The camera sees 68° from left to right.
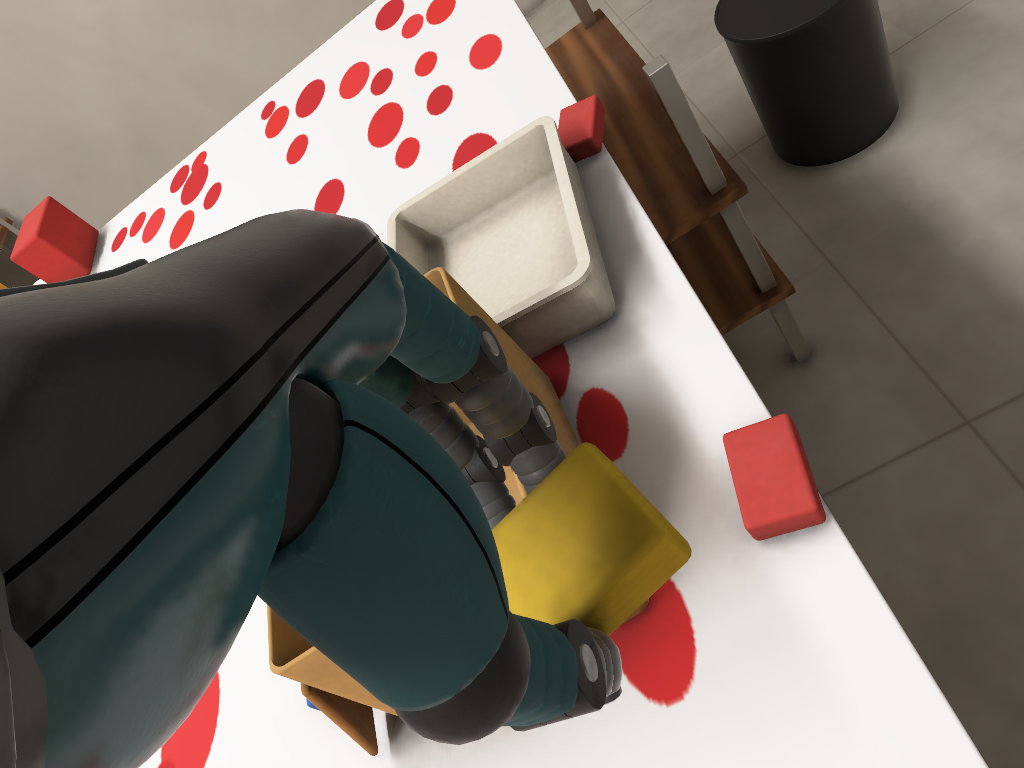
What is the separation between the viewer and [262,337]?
0.086 m

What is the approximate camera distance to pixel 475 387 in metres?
0.176

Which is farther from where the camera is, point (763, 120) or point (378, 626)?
point (763, 120)

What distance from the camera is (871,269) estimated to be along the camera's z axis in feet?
4.285

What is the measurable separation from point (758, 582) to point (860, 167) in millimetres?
1313

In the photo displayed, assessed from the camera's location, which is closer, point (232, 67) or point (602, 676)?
point (602, 676)

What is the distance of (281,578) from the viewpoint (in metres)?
0.089

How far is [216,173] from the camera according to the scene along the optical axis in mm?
1080

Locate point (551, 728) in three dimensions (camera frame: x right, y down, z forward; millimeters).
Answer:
(19, 169, 372)

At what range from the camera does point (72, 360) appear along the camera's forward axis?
2.55 inches

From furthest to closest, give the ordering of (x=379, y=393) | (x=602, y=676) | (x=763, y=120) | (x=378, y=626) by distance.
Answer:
(x=763, y=120), (x=379, y=393), (x=602, y=676), (x=378, y=626)

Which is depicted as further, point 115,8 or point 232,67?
point 232,67

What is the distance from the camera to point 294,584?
8.9cm

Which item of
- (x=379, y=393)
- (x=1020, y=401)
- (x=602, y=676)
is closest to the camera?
(x=602, y=676)

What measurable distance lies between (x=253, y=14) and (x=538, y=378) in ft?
7.865

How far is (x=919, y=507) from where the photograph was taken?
1061 mm

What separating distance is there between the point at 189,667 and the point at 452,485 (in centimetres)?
3.9

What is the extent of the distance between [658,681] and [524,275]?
12.17 inches

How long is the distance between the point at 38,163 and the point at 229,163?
6.462ft

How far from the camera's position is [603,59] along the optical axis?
1.334 meters

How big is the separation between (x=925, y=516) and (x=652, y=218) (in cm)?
56.1

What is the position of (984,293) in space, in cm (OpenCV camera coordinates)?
(73.3, -14.0, 117.3)

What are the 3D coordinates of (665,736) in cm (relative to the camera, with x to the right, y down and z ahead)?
(6.9, 15.9, 34.1)
